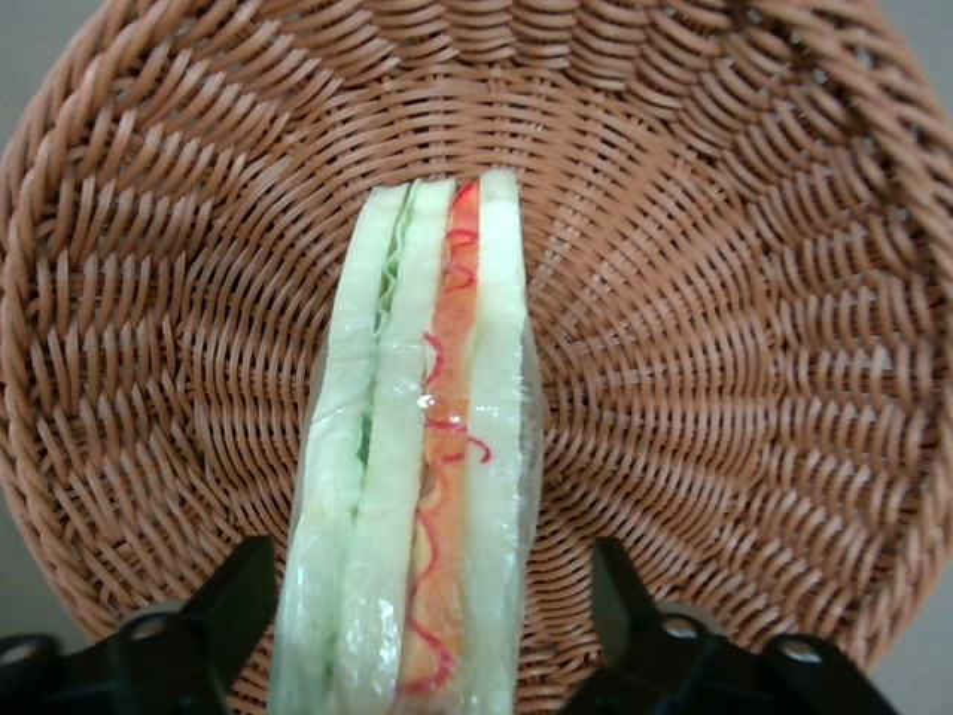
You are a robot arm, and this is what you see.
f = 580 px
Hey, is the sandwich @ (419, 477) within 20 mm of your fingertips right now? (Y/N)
N
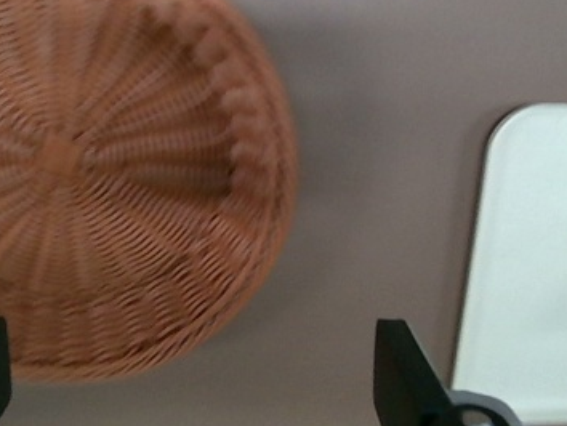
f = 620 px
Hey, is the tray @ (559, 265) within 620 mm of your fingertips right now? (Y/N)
Y
